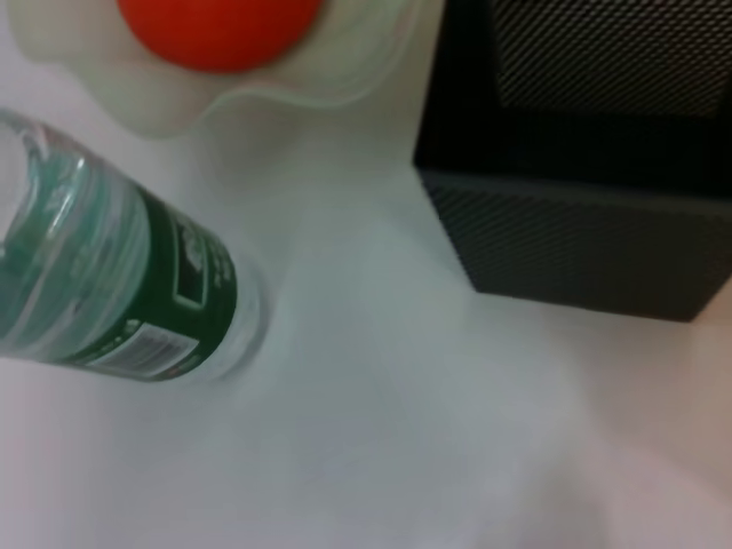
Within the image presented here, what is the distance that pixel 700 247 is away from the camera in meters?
0.155

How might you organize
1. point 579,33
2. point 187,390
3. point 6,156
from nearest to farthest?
point 6,156 < point 579,33 < point 187,390

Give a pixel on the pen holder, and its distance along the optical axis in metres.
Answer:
(583, 172), 0.236 metres

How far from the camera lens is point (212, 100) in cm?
28.8

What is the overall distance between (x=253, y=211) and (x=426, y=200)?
69mm

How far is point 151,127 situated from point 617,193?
217mm

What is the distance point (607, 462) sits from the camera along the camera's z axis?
8.50 inches

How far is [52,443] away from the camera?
10.55 inches

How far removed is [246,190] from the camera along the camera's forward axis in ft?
0.910

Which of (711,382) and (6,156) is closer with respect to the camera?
(6,156)

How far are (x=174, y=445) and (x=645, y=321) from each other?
17.0cm

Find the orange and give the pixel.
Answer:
[217,13]

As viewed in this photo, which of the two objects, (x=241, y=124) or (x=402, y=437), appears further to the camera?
(x=241, y=124)

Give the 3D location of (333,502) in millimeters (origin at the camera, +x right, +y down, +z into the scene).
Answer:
(-14, 76, 234)

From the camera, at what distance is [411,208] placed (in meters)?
0.257

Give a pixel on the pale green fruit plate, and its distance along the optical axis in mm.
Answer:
[309, 85], 281 mm

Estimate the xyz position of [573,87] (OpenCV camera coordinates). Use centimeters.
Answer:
(6.4, -6.1, 22.5)

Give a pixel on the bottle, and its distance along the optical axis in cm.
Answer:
[114, 285], 17.8 cm

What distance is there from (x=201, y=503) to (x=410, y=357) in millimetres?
90

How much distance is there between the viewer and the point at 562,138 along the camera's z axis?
0.240 m

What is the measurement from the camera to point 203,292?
8.37 inches
